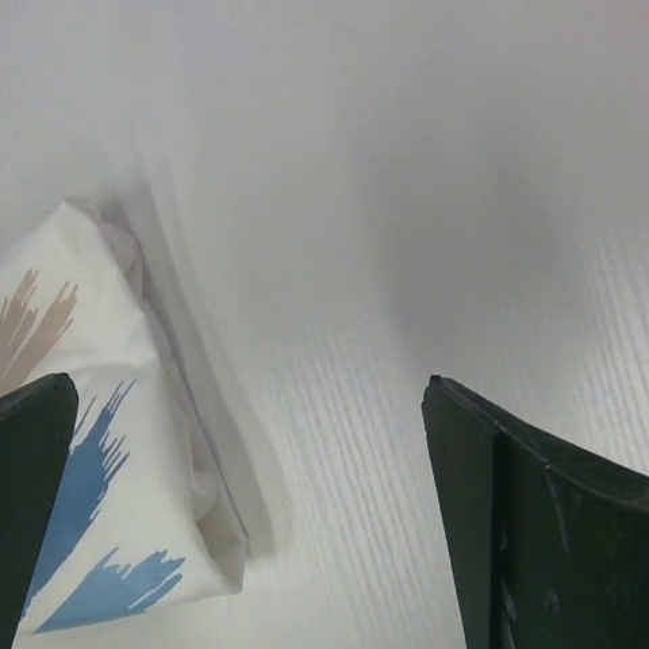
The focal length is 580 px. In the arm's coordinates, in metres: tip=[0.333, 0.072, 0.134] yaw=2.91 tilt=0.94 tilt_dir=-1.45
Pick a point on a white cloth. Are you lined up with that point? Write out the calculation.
White cloth: at (145, 540)
Going straight down, the gripper lands at: (370, 357)
Error right in the image ≈ -0.095 m
Error up in the image ≈ -0.084 m
Image right, in the arm's axes = (cos(yaw), sin(yaw)) = (cos(2.91), sin(2.91)) = (-0.973, 0.230)
Image up, in the arm's axes = (-sin(yaw), cos(yaw)) = (-0.230, -0.973)
Move = error right · image right + error up · image up = -0.095 · (-0.973, 0.230) + (-0.084) · (-0.230, -0.973) = (0.112, 0.060) m
New position = tip + move = (0.333, 0.072) + (0.112, 0.060) = (0.445, 0.132) m
Distance to move = √(0.112² + 0.060²) = 0.127 m
Lined up (within 0.02 m)? 0.127 ≥ 0.02, so no
